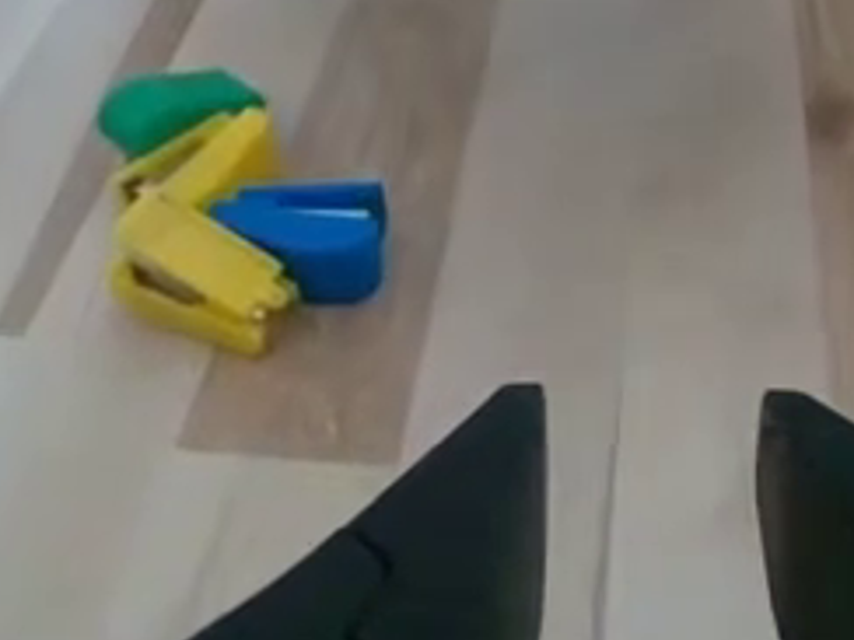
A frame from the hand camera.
Measured along its longest side, the yellow stapler at pixel 201,285 is about 4 cm.
